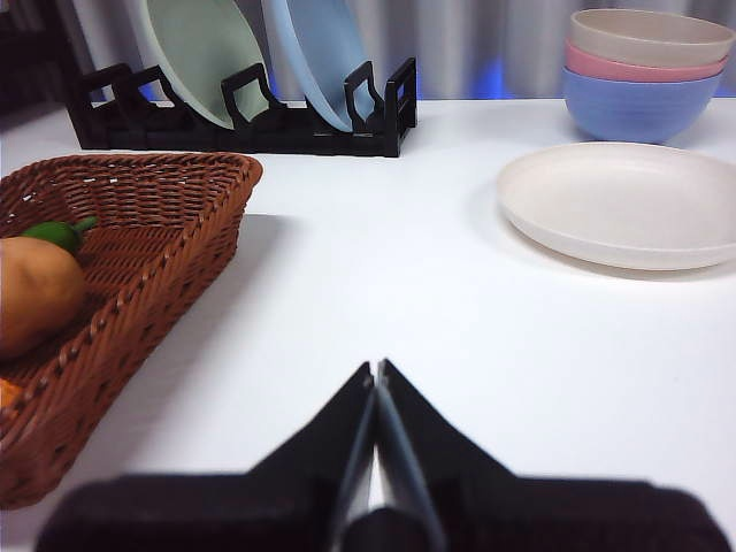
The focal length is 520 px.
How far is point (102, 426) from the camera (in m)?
0.26
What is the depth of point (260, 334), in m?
0.32
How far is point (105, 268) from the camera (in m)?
0.37
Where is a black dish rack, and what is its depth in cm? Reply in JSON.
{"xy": [242, 115], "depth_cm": 59.0}
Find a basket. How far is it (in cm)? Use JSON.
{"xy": [150, 229], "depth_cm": 41.3}
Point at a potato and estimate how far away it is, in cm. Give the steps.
Location: (36, 294)
Endpoints: (43, 240), (43, 340)
Apparent size = 340 - 240 = 100 px
Real size ≈ 5.4 cm
Distance = focal length · real size / apparent size = 520 · 5.4 / 100 = 28.1 cm
